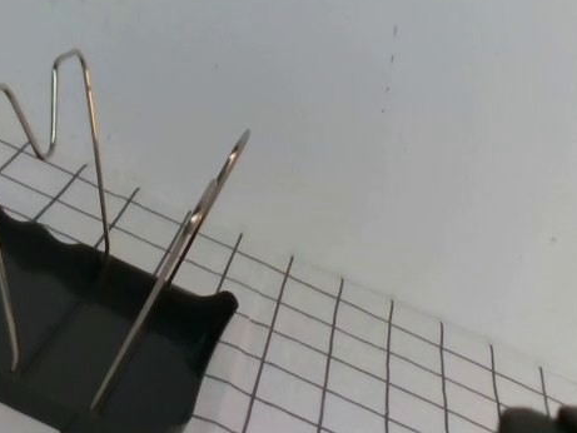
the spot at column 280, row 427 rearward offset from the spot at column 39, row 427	3.2 inches
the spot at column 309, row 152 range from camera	24.8 inches
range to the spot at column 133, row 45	23.9 inches
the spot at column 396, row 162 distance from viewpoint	24.5 inches
